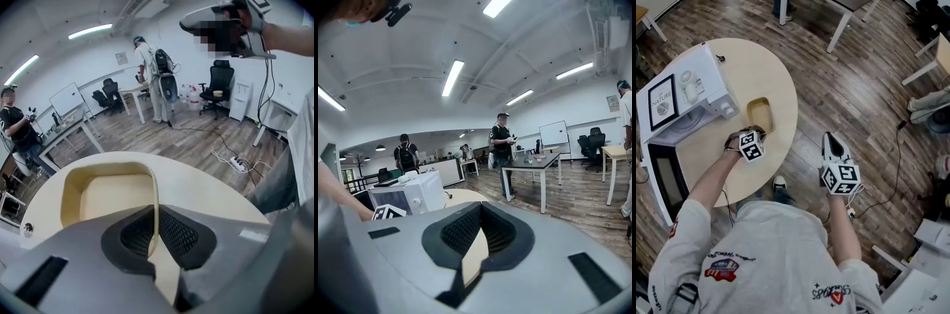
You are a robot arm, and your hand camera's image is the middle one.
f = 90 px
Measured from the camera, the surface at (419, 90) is 2.80 m away.
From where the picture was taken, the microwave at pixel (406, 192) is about 0.39 m away.
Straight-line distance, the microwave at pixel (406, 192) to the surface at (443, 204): 0.30 m.
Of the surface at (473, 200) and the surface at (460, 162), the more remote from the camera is the surface at (460, 162).
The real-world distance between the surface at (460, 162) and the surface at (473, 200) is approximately 3.93 m.
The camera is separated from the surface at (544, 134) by 3.70 m.
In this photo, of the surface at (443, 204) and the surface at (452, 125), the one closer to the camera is the surface at (443, 204).
